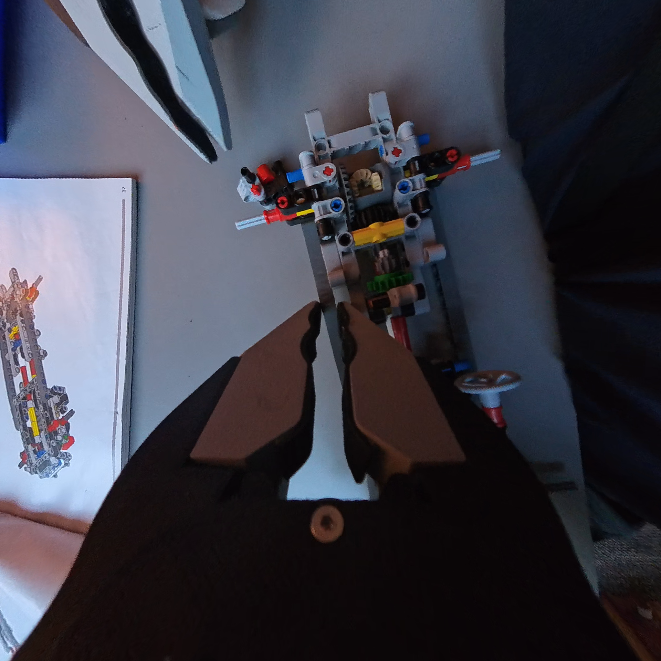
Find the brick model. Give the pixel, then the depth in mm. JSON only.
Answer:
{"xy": [375, 214], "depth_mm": 136}

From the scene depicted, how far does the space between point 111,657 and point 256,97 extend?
0.229 m

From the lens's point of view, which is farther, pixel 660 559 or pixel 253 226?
pixel 660 559

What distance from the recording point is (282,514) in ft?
0.168

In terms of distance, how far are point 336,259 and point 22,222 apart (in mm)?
243

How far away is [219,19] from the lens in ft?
0.426

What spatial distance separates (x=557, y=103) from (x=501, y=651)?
0.571 ft

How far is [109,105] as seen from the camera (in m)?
0.188

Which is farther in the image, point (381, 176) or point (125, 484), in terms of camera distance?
point (381, 176)

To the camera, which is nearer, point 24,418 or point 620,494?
point 620,494

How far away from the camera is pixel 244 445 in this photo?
6.7 centimetres

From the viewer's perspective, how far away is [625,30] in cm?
8.3

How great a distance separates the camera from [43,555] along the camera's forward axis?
0.629 ft

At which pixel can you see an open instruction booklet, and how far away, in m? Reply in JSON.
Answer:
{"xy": [64, 322], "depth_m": 0.201}

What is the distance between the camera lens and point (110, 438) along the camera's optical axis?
0.199 m

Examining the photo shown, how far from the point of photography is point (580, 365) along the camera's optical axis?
13.1cm

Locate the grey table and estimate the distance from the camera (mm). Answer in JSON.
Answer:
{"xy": [200, 272], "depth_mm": 184}

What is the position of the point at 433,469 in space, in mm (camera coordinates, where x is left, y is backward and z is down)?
(-23, -63, 31)

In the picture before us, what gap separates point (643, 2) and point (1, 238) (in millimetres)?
360

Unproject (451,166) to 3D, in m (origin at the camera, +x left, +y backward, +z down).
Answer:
(-0.058, -0.132, -0.078)
